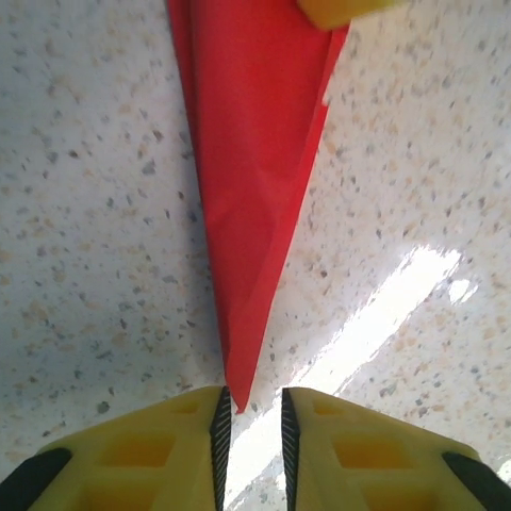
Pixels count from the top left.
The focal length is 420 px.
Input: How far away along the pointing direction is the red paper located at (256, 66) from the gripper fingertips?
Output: About 2.4 in.
